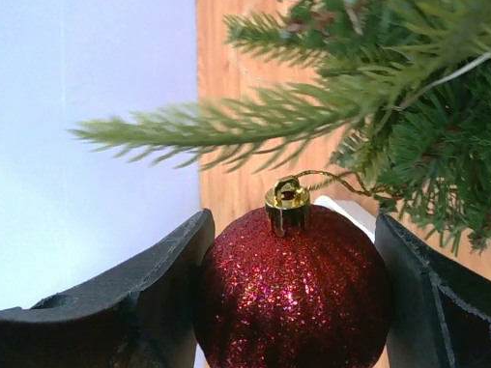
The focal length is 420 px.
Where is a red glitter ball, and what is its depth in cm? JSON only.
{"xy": [292, 312], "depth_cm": 9.8}
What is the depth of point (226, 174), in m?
0.73
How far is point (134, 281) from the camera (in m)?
0.08
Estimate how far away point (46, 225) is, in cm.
59.3
